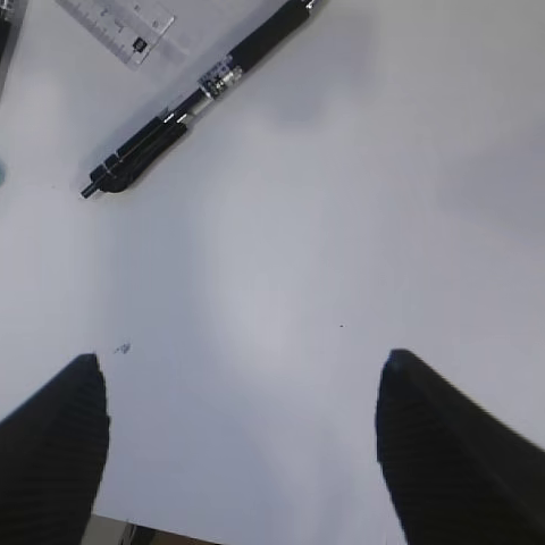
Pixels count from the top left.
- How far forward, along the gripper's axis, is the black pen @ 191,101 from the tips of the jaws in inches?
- 6.3 inches
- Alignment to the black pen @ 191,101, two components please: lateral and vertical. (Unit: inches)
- 0.7 inches to the left; 1.2 inches up
